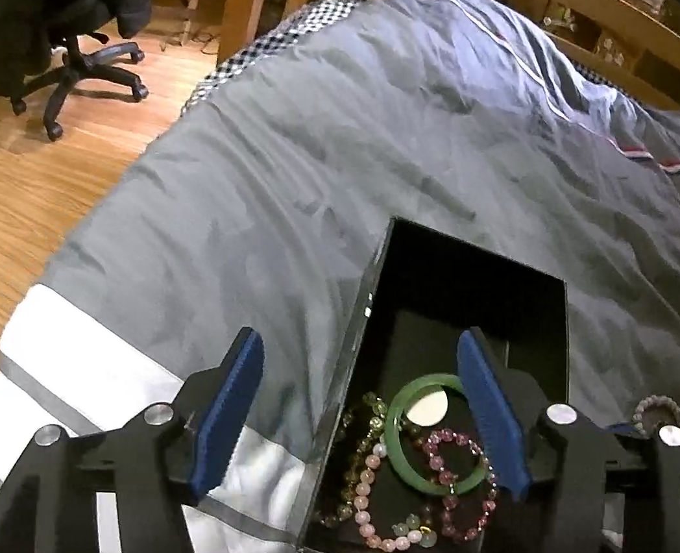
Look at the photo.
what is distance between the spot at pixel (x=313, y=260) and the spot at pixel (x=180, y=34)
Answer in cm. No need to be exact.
190 cm
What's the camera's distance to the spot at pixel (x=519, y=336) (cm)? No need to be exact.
25 cm
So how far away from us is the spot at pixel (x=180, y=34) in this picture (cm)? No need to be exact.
156 cm
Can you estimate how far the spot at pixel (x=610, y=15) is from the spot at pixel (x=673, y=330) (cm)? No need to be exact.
65 cm
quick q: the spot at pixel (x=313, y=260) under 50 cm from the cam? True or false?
true
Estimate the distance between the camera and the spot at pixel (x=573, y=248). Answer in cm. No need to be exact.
31 cm
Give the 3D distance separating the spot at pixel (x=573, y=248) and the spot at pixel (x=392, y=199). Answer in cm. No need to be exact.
17 cm
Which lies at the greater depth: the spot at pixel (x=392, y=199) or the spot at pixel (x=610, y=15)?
the spot at pixel (x=610, y=15)
